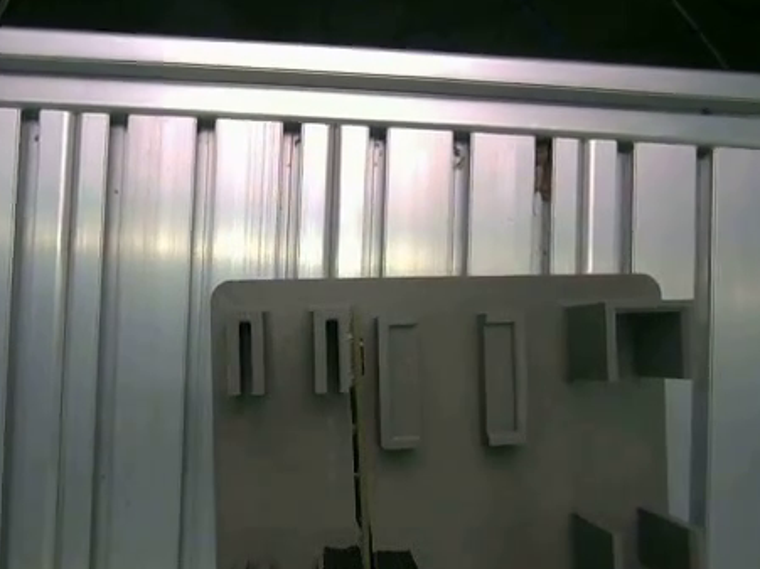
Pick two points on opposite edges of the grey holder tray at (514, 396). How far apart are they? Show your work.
Physical size ≈ 20.4 cm
Opposite edges: (216, 475), (666, 467)
Size in the image = √((666 - 216)² + (475 - 467)²) = 450 px
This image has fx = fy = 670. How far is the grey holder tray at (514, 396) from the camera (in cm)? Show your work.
Depth = focal length × physical size / size in the image = 670 × 20.4 / 450 = 30.4 cm
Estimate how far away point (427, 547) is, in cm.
29.5
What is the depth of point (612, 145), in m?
0.317
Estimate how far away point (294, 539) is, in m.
0.293
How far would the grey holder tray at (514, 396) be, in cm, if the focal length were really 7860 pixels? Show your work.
Depth = focal length × physical size / size in the image = 7860 × 20.4 / 450 = 356.3 cm
